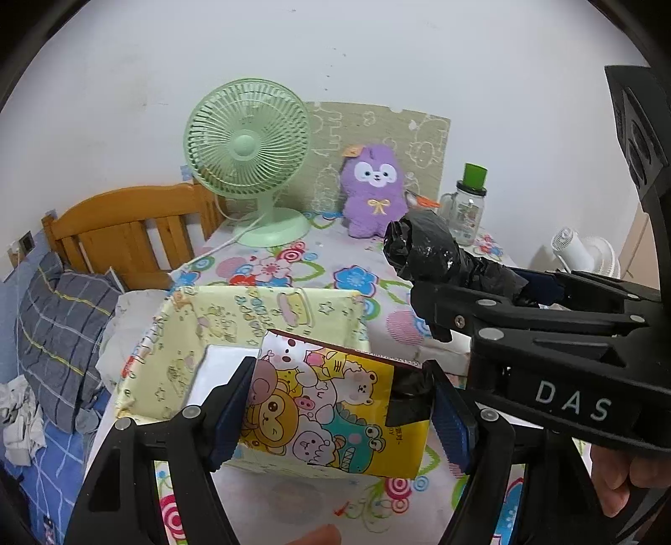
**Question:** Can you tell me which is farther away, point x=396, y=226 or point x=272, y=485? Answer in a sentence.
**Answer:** I'd go with point x=272, y=485.

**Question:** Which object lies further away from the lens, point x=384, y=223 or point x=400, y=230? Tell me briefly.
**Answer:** Point x=384, y=223, I'd say.

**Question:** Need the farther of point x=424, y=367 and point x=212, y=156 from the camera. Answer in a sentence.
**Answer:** The farther one is point x=212, y=156.

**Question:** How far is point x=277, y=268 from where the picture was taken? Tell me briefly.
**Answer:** Estimated at 0.45 m.

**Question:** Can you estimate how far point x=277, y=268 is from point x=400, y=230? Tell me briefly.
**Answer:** roughly 0.35 m

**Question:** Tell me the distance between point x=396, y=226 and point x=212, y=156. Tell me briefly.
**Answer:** Somewhere around 0.37 m.

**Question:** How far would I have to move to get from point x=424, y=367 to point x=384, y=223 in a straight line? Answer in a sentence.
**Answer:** I'd say 0.46 m.

